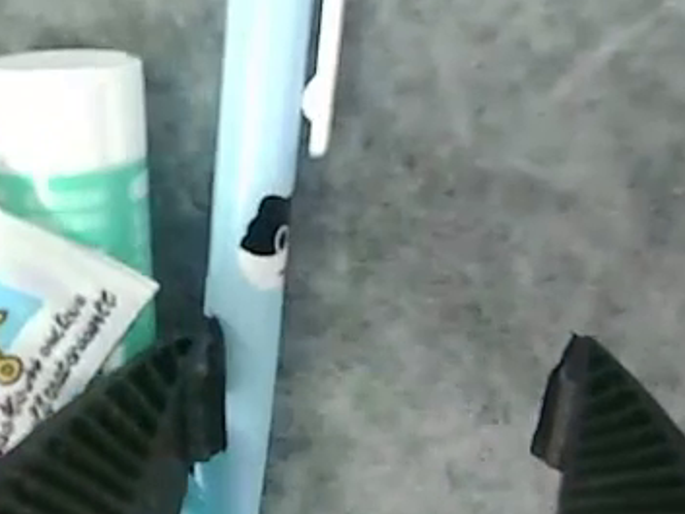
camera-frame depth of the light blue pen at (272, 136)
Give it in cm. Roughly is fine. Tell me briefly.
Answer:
About 11 centimeters.
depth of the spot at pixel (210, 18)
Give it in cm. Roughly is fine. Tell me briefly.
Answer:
About 11 centimeters.
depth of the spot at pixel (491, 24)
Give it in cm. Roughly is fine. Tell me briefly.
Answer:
About 12 centimeters.
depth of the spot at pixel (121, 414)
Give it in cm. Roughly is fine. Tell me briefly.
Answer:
About 11 centimeters.
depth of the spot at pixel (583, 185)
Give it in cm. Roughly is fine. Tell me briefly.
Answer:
About 13 centimeters.
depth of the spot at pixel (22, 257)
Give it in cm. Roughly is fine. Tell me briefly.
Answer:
About 10 centimeters.
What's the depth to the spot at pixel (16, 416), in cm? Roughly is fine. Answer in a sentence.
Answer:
It's about 11 centimeters away.
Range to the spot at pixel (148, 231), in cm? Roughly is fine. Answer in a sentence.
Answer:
It's 12 centimeters away.
